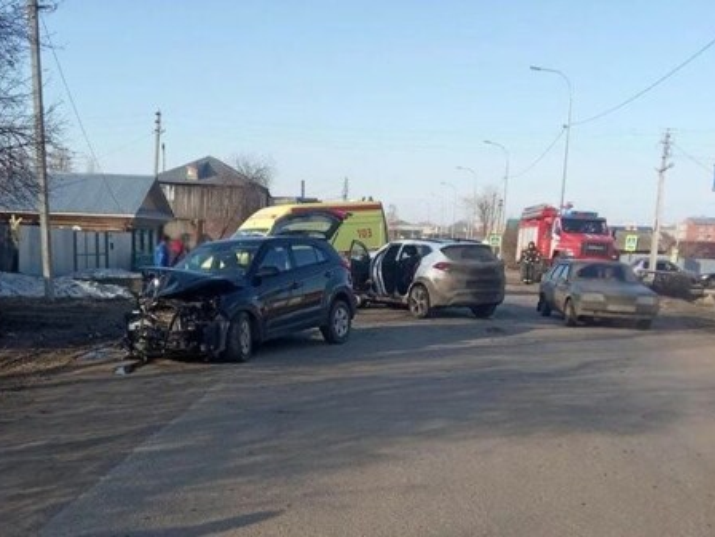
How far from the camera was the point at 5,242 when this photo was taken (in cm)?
1924

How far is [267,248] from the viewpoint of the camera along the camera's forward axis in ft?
43.4

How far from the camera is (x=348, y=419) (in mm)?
8475

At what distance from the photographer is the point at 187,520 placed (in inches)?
214

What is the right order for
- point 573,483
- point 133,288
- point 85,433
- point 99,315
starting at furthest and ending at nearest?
point 133,288
point 99,315
point 85,433
point 573,483

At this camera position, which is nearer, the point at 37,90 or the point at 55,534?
the point at 55,534

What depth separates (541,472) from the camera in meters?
6.79

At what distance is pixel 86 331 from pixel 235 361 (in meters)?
4.87

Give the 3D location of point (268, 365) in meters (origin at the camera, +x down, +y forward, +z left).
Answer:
(1.28, 11.92, 1.18)

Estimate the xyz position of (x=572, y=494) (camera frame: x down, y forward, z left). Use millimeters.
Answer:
(1534, 6205, -1455)

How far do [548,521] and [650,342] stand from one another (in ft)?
38.7

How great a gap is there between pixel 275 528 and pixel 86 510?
1220 mm

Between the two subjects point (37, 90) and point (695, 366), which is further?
point (37, 90)

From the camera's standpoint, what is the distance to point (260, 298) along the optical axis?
12.5 m

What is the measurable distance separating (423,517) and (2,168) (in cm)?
1290

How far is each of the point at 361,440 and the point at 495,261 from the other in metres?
11.9

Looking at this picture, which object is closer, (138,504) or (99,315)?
(138,504)

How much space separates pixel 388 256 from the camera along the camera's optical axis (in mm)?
20231

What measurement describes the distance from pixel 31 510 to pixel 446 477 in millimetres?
2864

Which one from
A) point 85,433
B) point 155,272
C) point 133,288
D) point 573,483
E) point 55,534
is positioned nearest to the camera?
point 55,534

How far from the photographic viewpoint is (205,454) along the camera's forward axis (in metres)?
7.00

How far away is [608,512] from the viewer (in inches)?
229

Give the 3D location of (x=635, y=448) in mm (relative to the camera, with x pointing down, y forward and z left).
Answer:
(1509, 7704, -2336)
